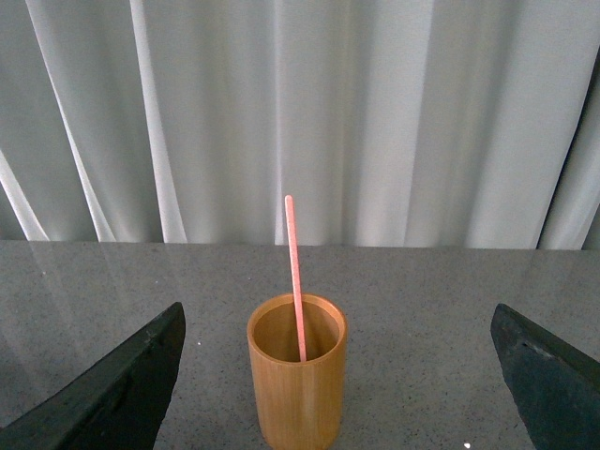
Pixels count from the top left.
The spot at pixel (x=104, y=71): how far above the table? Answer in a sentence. Relative to the table, the height of the spot at pixel (x=104, y=71) is 29.1 centimeters.
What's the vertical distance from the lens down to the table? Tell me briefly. The camera is 35.3 centimeters above the table.
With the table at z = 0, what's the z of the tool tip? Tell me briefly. The tool tip's height over the table is 28.4 centimeters.
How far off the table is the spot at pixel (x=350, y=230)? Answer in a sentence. Relative to the table, the height of the spot at pixel (x=350, y=230) is 1.8 centimeters.
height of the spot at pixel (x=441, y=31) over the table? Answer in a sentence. Measured up from the table, the spot at pixel (x=441, y=31) is at 33.6 centimeters.
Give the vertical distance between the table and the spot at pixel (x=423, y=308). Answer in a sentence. Measured up from the table, the spot at pixel (x=423, y=308) is at 0.0 centimeters.
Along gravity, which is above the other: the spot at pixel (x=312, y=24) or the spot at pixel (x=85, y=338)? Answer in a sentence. Of the spot at pixel (x=312, y=24) and the spot at pixel (x=85, y=338), the spot at pixel (x=312, y=24) is higher.
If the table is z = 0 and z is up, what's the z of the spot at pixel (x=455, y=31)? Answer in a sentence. Relative to the table, the height of the spot at pixel (x=455, y=31) is 33.5 centimeters.
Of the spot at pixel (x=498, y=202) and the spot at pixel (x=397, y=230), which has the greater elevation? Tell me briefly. The one that's higher is the spot at pixel (x=498, y=202).
